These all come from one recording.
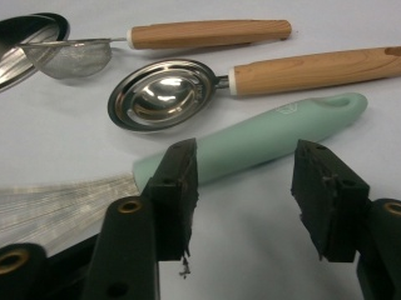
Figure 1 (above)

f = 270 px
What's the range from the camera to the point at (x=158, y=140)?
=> ~6.9 inches
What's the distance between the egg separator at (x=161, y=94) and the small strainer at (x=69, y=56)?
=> ~3.2 inches
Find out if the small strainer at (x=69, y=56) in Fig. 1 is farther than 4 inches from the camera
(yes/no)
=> Yes
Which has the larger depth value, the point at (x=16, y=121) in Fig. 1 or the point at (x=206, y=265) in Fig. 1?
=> The point at (x=16, y=121) in Fig. 1
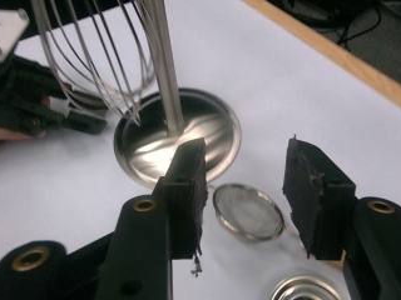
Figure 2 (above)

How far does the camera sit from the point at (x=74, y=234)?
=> ~10.6 inches
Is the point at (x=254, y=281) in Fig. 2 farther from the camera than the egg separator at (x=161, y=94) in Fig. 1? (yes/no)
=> Yes
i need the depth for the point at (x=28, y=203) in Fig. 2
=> ~11.4 inches
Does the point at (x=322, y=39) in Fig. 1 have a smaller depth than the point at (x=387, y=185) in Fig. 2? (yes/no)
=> Yes
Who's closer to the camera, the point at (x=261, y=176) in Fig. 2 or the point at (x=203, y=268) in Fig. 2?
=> The point at (x=203, y=268) in Fig. 2
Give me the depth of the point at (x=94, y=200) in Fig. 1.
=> ~6.3 inches
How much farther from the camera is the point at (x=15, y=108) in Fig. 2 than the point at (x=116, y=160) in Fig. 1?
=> 3.5 inches
